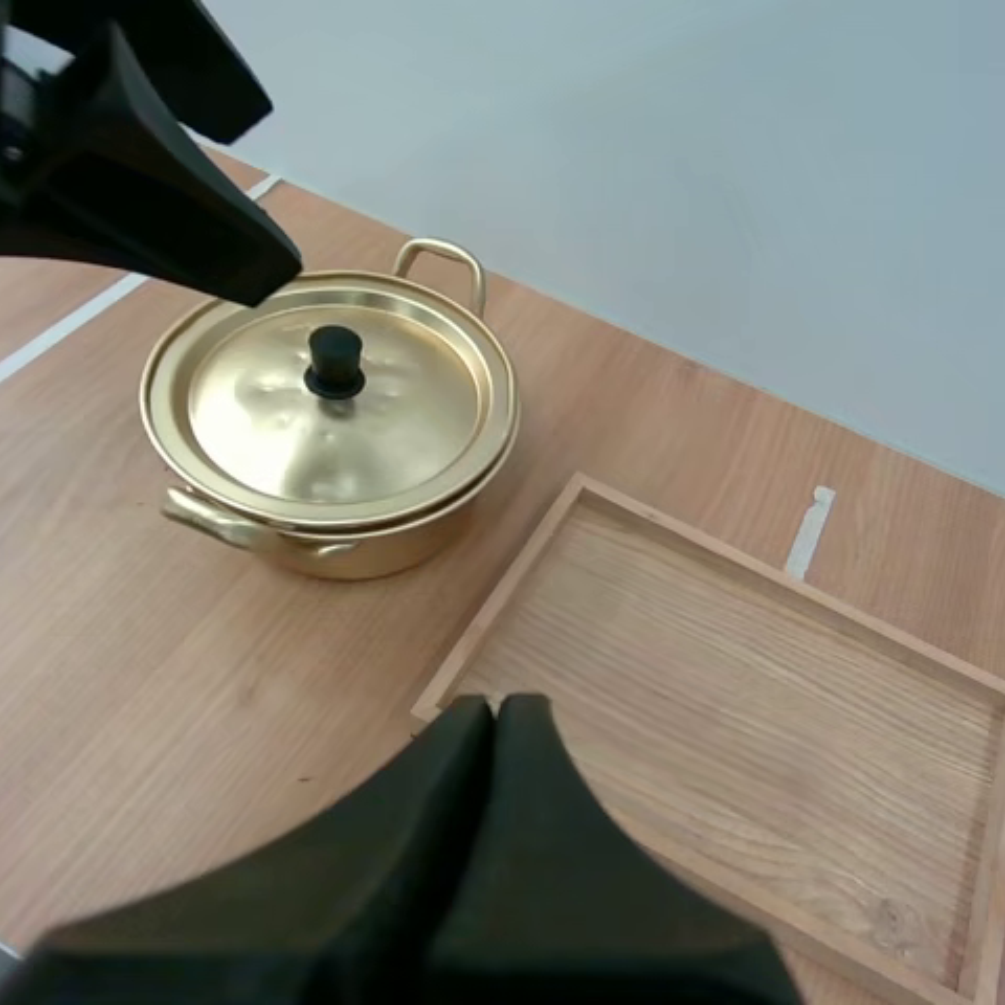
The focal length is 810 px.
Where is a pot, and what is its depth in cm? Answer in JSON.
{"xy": [336, 524], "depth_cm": 33.4}
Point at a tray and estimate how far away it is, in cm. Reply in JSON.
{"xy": [746, 712], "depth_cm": 38.6}
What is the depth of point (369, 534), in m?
0.343
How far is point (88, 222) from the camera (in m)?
0.178
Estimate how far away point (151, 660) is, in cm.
36.6
